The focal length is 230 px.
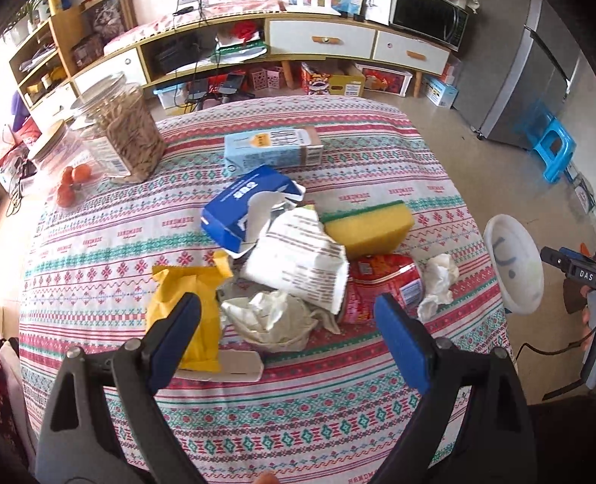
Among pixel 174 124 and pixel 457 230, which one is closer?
pixel 457 230

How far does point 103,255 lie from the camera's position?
0.714 feet

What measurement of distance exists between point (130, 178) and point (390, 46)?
3.879 feet

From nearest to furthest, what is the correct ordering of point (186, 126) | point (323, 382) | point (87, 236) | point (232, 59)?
1. point (323, 382)
2. point (87, 236)
3. point (186, 126)
4. point (232, 59)

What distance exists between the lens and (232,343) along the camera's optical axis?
0.195 m

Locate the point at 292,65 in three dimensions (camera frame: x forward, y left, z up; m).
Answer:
(0.855, 0.015, 0.816)

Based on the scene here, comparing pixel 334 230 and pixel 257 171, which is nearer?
pixel 334 230

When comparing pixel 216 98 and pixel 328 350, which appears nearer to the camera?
pixel 328 350

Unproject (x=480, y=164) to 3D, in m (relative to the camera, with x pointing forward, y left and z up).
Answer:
(0.845, -0.920, 0.372)

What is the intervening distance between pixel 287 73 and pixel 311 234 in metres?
1.048

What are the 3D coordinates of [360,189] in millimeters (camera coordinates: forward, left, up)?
(284, -81, 67)

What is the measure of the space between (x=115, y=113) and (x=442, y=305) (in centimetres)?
44.3

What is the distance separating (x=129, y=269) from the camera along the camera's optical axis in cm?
21.3

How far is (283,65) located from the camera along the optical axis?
0.833m

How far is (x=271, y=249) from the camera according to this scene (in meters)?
0.192

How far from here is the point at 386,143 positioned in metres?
0.328

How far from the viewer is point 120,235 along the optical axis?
0.231 m

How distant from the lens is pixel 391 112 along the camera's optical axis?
38.7 centimetres

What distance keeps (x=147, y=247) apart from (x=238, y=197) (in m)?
0.123

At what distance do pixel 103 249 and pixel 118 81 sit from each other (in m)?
0.213

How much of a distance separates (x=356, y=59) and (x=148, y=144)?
1.036 m

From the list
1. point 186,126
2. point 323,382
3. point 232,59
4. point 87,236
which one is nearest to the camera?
point 323,382

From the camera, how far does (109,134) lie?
183mm
